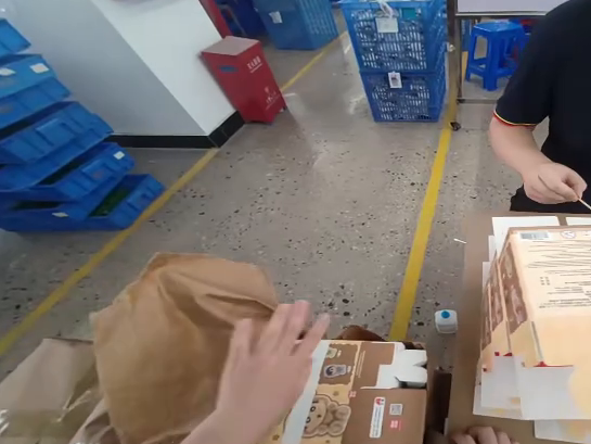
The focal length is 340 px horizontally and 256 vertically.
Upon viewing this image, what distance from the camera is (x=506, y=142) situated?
58.6cm

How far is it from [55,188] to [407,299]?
1.680m

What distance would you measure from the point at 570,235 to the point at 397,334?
1102mm

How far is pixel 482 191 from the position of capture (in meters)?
1.524

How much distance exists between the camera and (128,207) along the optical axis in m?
2.288

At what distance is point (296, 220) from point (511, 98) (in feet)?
4.244

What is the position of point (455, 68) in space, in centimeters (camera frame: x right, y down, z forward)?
(79.3, -107.0, 168.7)

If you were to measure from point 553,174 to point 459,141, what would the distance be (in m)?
1.665

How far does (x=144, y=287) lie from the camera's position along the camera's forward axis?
45.8cm

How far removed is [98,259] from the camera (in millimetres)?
2138

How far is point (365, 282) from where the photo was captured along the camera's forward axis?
1372 millimetres

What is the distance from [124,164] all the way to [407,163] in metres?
1.509

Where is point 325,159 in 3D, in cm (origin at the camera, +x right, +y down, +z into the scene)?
(17.2, -47.7, 209.3)

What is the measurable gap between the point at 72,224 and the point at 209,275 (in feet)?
6.716

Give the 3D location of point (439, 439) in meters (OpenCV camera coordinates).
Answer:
(0.151, 0.335, 0.340)

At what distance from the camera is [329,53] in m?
3.260

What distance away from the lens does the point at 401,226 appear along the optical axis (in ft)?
4.940

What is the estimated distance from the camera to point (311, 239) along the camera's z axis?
65.18 inches
